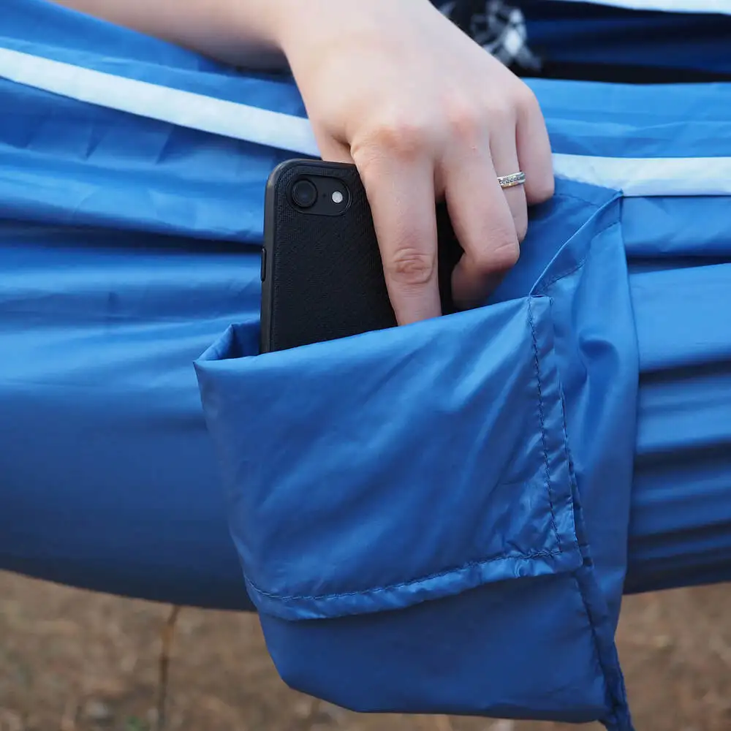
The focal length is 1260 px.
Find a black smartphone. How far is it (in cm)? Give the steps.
Location: (327, 257)
Opposite edges: (314, 161), (338, 338)
Size in the image = sqrt((338 - 314)**2 + (338 - 161)**2) = 179 px
Actual size ~ 6.3 cm
Distance = focal length * actual size / size in the image = 1260 * 6.3 / 179 = 44.3 cm
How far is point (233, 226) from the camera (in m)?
0.48
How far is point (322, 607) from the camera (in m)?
0.44
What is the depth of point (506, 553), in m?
0.44
